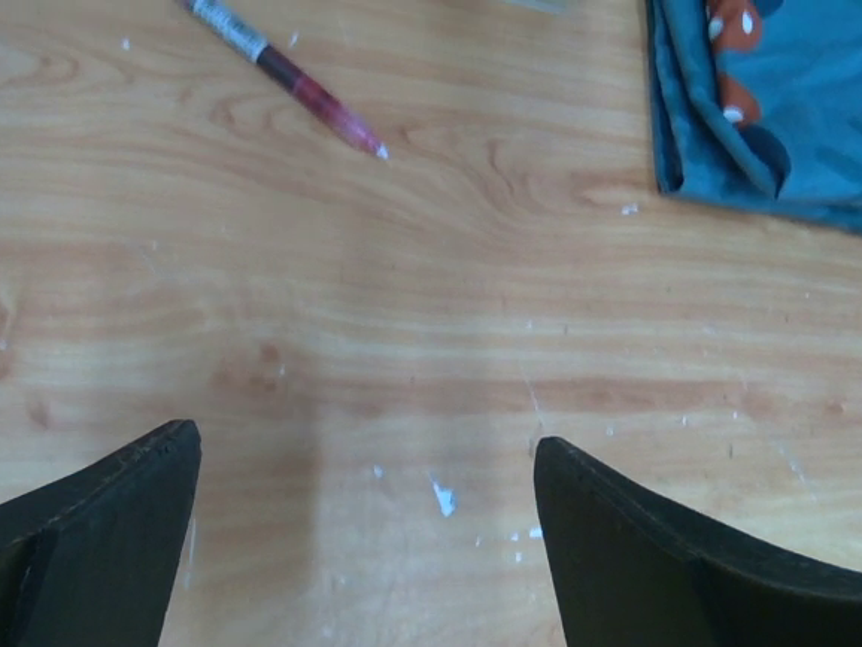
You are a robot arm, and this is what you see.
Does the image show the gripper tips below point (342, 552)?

no

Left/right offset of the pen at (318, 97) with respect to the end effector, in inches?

left: 0.8 in

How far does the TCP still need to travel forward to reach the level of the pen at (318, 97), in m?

0.157 m

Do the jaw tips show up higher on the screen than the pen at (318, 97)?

no

